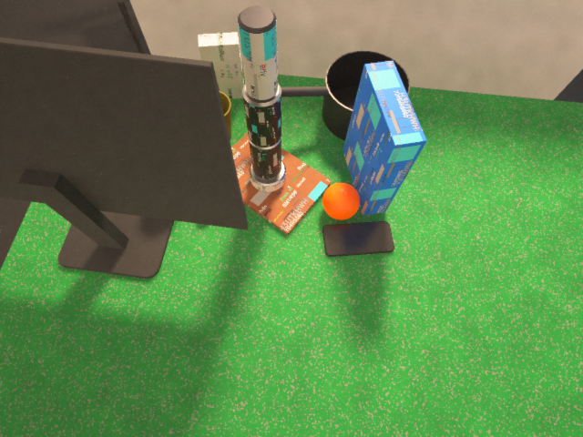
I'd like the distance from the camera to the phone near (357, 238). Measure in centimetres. About 81.0 cm.
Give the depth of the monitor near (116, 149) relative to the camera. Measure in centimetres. About 47.3 cm.
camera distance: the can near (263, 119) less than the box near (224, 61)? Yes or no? Yes.
